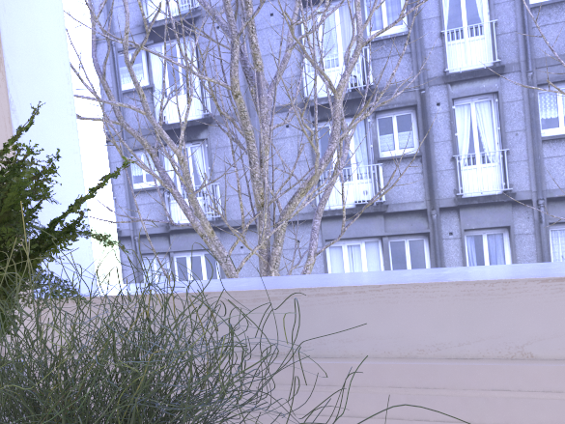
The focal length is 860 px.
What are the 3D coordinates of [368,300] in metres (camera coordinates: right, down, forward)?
(0.13, 0.13, 1.27)

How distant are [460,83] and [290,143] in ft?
3.44

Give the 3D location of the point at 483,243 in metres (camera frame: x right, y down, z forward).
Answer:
(1.05, 0.17, 4.55)

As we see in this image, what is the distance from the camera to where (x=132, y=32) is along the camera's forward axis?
18.3ft

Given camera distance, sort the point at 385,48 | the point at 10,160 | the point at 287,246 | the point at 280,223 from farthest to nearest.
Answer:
the point at 287,246 → the point at 385,48 → the point at 280,223 → the point at 10,160

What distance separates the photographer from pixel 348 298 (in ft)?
4.22

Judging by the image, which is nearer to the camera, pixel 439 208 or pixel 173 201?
pixel 439 208

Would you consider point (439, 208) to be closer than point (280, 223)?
No

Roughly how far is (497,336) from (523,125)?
3.42 metres

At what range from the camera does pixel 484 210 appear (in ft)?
14.9

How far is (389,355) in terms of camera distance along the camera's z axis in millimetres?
1260

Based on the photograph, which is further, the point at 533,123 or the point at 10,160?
the point at 533,123

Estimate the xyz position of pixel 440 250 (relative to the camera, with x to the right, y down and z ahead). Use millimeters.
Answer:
(851, 211, 4668)

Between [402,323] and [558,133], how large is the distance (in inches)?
132

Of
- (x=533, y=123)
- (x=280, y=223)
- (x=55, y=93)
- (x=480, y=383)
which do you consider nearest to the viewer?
(x=480, y=383)

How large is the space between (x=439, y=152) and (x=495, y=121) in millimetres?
330

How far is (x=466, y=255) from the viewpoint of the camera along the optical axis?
4.60 metres

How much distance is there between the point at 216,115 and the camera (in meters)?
5.31

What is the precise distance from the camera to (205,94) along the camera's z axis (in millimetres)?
5335

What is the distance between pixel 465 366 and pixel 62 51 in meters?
1.05

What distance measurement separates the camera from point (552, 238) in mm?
4384

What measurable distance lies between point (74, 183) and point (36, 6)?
0.36 meters

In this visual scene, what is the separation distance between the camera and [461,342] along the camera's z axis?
1.21 m
